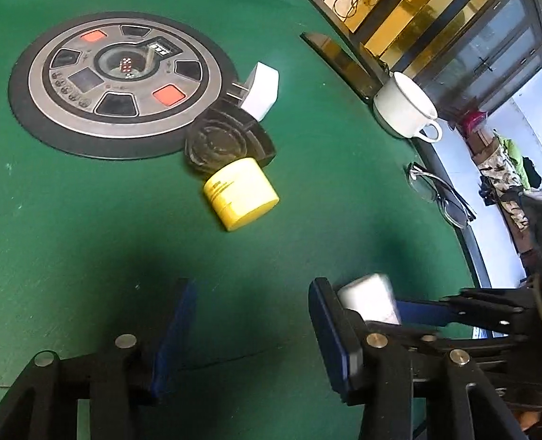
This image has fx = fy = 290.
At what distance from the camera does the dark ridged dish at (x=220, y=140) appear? approximately 7.6 inches
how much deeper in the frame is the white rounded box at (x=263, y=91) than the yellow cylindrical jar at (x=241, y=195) approximately 1.8 inches
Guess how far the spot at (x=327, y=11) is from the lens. approximately 20.9 inches
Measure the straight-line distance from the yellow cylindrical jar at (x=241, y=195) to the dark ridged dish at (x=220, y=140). approximately 1.8 inches
